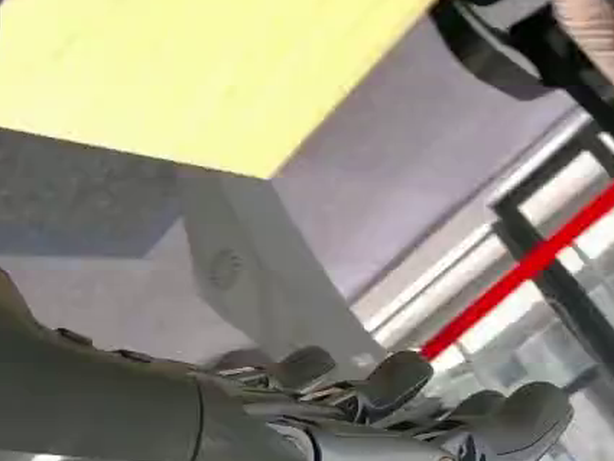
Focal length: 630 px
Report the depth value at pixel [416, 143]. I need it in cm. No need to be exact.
255 centimeters

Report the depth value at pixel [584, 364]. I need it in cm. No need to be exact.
321 centimeters

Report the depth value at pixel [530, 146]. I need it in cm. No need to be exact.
320 centimeters

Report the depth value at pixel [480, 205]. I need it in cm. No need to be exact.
348 centimeters

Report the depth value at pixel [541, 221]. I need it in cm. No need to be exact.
353 centimeters

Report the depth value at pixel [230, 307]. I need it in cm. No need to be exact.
141 centimeters

